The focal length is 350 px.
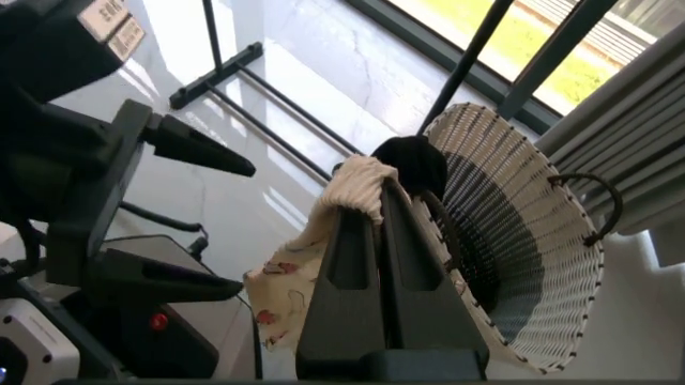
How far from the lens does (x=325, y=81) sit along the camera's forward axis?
4.019ft

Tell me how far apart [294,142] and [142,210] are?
1.537 feet

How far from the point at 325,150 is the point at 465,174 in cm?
42.6

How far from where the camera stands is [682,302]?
1.21 metres

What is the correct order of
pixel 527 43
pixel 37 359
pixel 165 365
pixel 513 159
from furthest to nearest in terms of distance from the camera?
pixel 527 43, pixel 513 159, pixel 165 365, pixel 37 359

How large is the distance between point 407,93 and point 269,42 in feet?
1.78

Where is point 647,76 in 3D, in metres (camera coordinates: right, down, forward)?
(0.798, -0.304, 0.887)

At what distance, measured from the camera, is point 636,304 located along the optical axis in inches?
46.61

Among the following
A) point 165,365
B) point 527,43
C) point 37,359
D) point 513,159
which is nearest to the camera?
point 37,359

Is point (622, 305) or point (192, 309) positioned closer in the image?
point (192, 309)

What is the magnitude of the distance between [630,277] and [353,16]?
56.45 inches

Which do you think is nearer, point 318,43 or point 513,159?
point 513,159

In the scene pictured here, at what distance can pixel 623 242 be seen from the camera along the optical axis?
4.206ft

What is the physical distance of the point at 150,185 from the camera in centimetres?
94.2

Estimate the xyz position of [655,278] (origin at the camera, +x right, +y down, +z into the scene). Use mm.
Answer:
(1146, 312, 1239)

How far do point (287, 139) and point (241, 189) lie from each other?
226 millimetres

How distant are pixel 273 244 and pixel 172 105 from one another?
1.820ft

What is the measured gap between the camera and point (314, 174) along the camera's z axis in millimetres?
1053

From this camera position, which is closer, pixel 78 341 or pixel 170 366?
pixel 78 341

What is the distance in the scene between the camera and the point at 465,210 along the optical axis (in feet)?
3.22

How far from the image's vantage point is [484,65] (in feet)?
4.32

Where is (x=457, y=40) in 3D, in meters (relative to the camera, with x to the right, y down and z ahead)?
(0.442, -0.580, 1.299)

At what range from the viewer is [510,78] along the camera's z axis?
4.183ft
